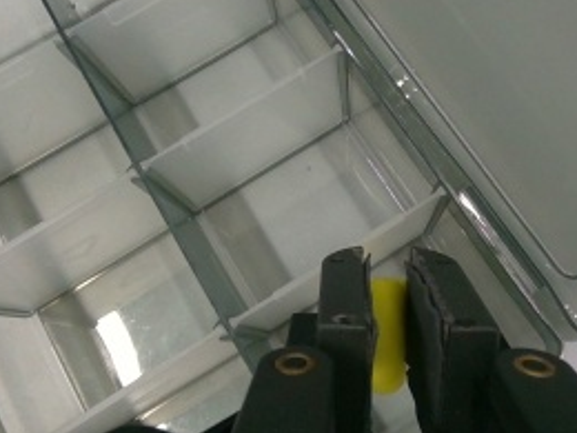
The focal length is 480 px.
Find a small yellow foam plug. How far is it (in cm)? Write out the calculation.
Pixel: (387, 289)
Edge pixels: (388, 278), (388, 391)
Span in the image = 391 − 278 = 113 px
Physical span ≈ 2.2 cm
Distance = focal length × physical span / span in the image = 480 × 2.2 / 113 = 9.3 cm
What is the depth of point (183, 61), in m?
0.167
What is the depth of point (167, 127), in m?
0.172
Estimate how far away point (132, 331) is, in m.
0.158
